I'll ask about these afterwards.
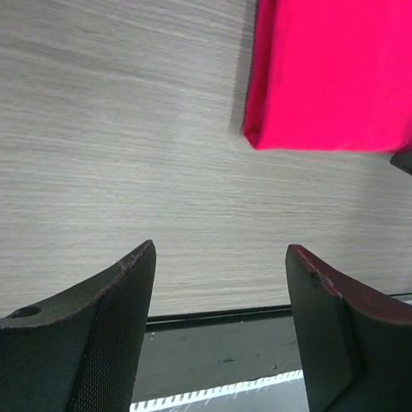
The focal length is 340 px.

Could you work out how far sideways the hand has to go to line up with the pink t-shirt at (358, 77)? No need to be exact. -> 5 inches right
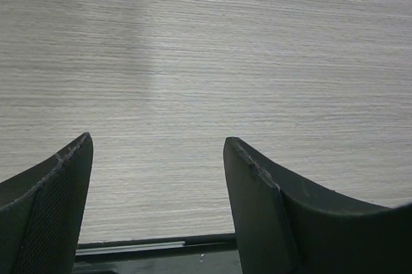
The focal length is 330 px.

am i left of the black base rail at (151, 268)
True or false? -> False
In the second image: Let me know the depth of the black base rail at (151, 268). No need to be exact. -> 13 inches
